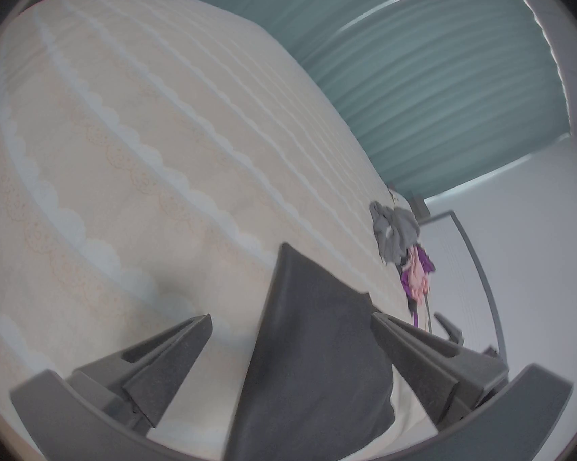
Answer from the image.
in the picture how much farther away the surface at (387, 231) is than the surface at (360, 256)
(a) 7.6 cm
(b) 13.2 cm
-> (b) 13.2 cm
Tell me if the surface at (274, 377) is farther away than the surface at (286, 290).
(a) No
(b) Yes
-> (a) No
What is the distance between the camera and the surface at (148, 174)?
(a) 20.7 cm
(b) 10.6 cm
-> (b) 10.6 cm
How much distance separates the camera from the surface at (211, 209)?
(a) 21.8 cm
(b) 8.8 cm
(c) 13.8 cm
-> (c) 13.8 cm
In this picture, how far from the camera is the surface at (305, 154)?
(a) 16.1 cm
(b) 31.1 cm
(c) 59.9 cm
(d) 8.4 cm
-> (b) 31.1 cm
